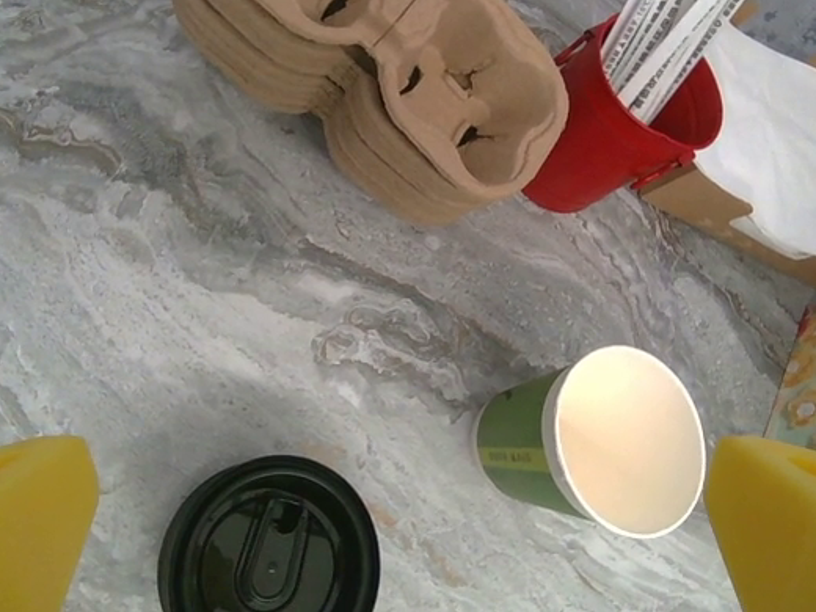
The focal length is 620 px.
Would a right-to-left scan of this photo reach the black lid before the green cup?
no
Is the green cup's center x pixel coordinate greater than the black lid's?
yes
